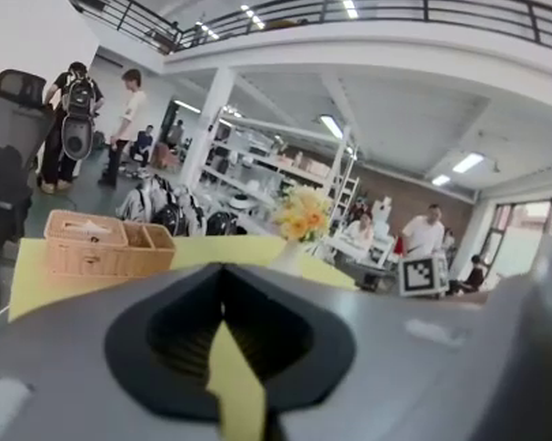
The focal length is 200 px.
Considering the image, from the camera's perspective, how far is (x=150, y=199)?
2.037 metres

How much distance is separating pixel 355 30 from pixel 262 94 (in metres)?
2.898

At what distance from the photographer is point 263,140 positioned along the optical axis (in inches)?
102.64

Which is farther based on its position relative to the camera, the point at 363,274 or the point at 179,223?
the point at 179,223

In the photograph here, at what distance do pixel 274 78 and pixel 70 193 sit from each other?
381.3 centimetres

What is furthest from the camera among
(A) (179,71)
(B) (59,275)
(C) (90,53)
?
(A) (179,71)

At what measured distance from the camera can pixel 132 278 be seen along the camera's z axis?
1.467 feet

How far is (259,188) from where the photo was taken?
8.915 feet

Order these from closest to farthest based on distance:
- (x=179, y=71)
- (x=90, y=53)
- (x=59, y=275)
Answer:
1. (x=59, y=275)
2. (x=90, y=53)
3. (x=179, y=71)

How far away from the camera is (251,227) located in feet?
8.925

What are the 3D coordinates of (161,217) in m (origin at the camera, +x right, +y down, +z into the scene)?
(-1.057, 0.008, 1.752)

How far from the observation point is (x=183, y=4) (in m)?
3.324

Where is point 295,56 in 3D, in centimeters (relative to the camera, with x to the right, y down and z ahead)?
(34.3, -191.9, 202.1)

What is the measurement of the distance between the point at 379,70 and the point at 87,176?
4.152 metres

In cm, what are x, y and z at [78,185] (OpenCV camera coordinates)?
(-259.9, -31.7, 193.0)

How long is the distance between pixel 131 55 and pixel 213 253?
4914 mm

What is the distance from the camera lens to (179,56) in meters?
3.004

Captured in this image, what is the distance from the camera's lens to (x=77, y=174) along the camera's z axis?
2.005 m

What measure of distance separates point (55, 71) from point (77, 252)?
9.802ft

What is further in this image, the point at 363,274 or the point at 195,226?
the point at 195,226

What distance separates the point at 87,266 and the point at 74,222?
0.352 ft

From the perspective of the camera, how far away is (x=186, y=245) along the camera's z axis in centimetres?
69.7

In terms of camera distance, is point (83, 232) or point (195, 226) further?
point (195, 226)
